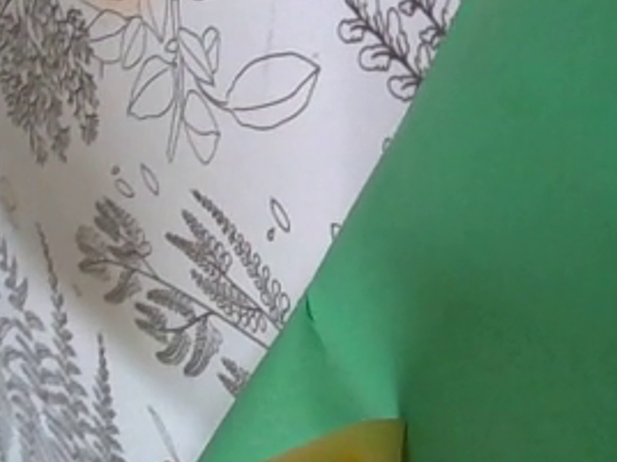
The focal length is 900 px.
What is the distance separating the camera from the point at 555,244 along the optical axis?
60 millimetres

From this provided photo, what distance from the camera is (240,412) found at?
12.1 centimetres

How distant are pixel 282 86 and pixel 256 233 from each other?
0.89 inches

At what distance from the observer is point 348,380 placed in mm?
98

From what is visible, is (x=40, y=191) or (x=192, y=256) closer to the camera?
(x=192, y=256)

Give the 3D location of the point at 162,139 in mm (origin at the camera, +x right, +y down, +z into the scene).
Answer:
(-21, -14, 132)

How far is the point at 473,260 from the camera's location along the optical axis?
0.070 meters

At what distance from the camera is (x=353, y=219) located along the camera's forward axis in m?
0.093

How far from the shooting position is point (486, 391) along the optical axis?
0.225 ft

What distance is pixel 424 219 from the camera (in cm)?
7.7

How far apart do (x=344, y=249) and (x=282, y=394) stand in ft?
0.081

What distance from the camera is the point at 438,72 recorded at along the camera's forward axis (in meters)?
0.076

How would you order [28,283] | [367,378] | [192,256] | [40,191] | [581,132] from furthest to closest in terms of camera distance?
[28,283] → [40,191] → [192,256] → [367,378] → [581,132]

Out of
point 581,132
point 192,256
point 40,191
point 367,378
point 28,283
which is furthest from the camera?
point 28,283

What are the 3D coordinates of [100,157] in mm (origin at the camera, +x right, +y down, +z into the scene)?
(-34, -13, 153)

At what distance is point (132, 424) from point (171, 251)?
0.162 feet

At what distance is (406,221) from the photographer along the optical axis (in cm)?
8.0

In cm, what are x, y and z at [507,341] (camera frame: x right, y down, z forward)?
(1.5, 0.8, 6.6)

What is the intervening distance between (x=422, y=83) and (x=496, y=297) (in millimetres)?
24

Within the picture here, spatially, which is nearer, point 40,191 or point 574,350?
point 574,350

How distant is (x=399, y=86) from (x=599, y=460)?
4.3 centimetres

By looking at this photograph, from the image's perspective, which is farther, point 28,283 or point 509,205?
point 28,283

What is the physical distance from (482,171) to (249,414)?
0.060 metres
